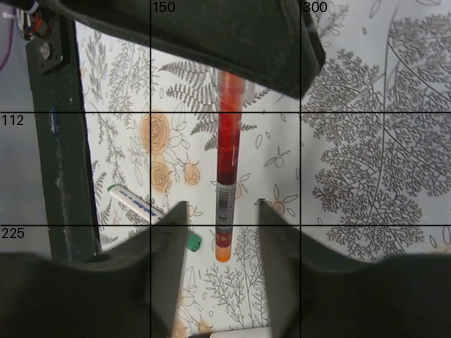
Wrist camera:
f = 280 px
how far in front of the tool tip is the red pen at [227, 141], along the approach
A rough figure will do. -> 8 millimetres.
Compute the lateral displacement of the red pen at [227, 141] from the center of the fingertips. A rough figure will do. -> Right by 2 millimetres.
